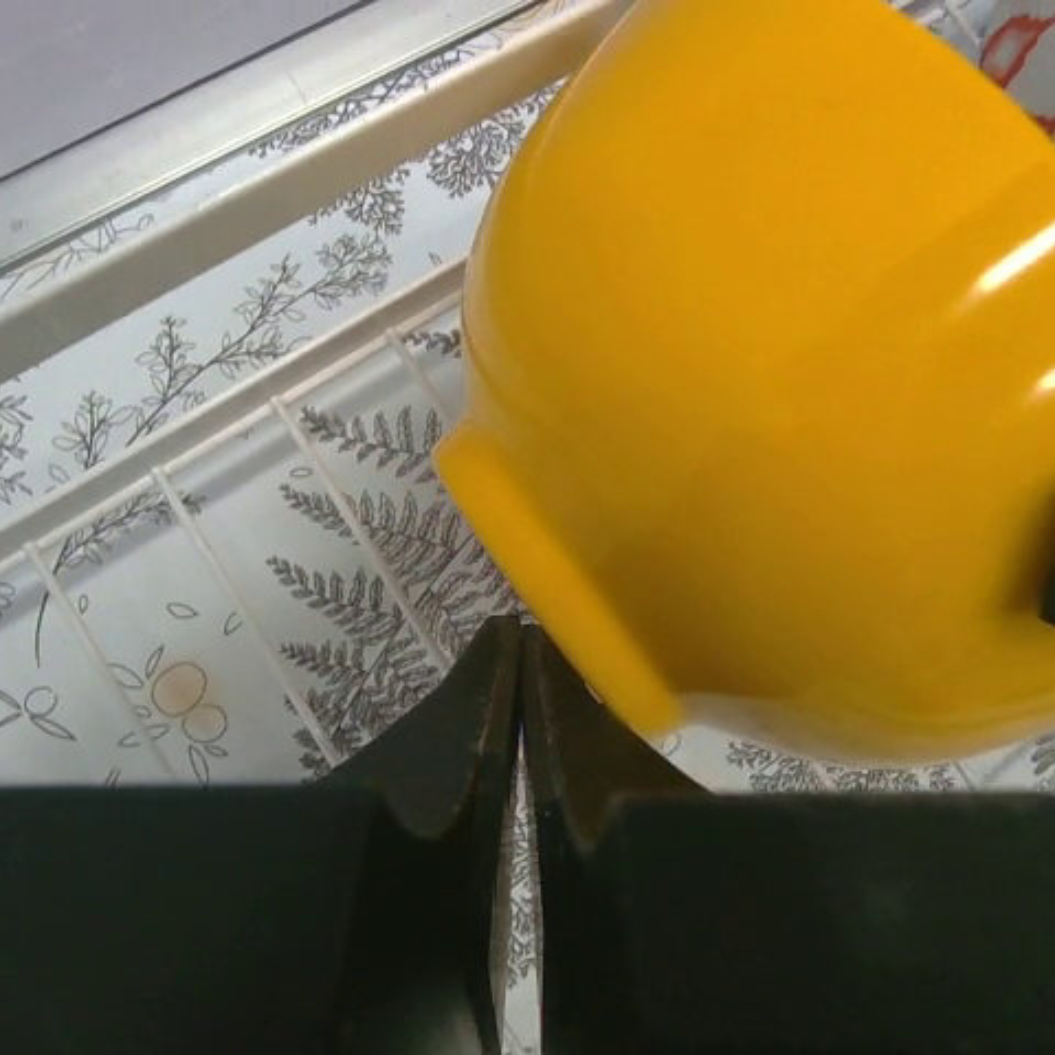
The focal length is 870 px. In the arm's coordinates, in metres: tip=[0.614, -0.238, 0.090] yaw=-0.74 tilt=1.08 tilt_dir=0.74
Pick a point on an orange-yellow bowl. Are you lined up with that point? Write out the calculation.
Orange-yellow bowl: at (816, 330)
Where the gripper would land if it went straight down: (519, 639)
Error right in the picture: about 0.014 m
Error up in the picture: about 0.021 m
Picture right, in the arm's axes = (cos(yaw), sin(yaw)) = (cos(-0.74), sin(-0.74)) = (0.738, -0.674)
Picture up, in the arm's axes = (-sin(yaw), cos(yaw)) = (0.674, 0.738)
Move = error right * picture right + error up * picture up = 0.014 * (0.738, -0.674) + 0.021 * (0.674, 0.738) = (0.024, 0.006) m
New position = tip + move = (0.614, -0.238) + (0.024, 0.006) = (0.638, -0.232) m
Distance to move = sqrt(0.024^2 + 0.006^2) = 0.025 m
Lined up (within 0.02 m)? 0.025 >= 0.02, so no
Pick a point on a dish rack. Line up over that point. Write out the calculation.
Dish rack: at (137, 561)
Where the gripper would land if it went straight down: (519, 639)
Error right in the picture: about -0.081 m
Error up in the picture: about 0.022 m
Picture right, in the arm's axes = (cos(yaw), sin(yaw)) = (cos(-0.74), sin(-0.74)) = (0.738, -0.674)
Picture up, in the arm's axes = (-sin(yaw), cos(yaw)) = (0.674, 0.738)
Move = error right * picture right + error up * picture up = -0.081 * (0.738, -0.674) + 0.022 * (0.674, 0.738) = (-0.045, 0.071) m
New position = tip + move = (0.614, -0.238) + (-0.045, 0.071) = (0.569, -0.167) m
Distance to move = sqrt((-0.045)^2 + 0.071^2) = 0.084 m
Lined up already (within 0.02 m)? 0.084 >= 0.02, so no
